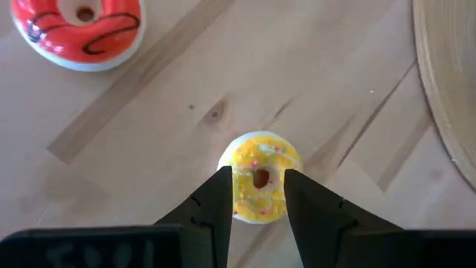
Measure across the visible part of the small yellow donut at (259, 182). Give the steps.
True size: about 5.2 cm
Edge pixels: (249, 132), (277, 219)
Size in pixels = sqrt((277 - 249)^2 + (219 - 132)^2) = 91 px
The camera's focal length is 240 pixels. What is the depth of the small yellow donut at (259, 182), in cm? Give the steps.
Depth = focal length * true size / size in pixels = 240 * 5.2 / 91 = 13.7 cm
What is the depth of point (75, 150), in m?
0.13
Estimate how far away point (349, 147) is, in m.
0.18
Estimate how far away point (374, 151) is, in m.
0.19
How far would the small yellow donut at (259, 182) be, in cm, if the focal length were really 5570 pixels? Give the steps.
Depth = focal length * true size / size in pixels = 5570 * 5.2 / 91 = 318.3 cm
